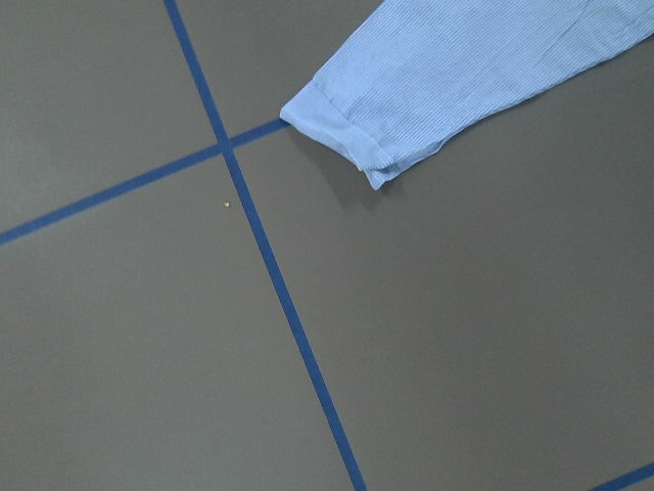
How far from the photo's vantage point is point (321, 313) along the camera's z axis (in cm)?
41.6

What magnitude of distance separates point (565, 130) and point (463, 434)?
28.1 centimetres

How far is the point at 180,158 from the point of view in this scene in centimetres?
42.7

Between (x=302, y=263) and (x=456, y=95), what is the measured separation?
0.203 metres

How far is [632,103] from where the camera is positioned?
422 millimetres

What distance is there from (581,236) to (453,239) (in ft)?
0.368

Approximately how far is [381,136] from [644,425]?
336 millimetres

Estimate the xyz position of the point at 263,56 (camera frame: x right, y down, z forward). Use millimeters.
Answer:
(-58, -174, 431)

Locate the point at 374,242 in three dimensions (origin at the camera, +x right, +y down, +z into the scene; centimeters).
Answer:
(4.1, -0.5, 41.9)

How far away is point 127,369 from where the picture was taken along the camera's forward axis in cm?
41.7

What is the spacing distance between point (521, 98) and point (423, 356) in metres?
0.243

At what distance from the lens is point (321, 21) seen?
1.418 ft

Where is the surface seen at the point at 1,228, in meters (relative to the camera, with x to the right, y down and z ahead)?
(-0.294, -0.018, 0.427)

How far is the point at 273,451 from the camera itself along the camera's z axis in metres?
0.410

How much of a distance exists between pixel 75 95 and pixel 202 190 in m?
0.148

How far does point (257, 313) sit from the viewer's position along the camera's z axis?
41.7 centimetres

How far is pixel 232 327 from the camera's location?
41.7cm

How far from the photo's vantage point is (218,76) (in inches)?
16.97
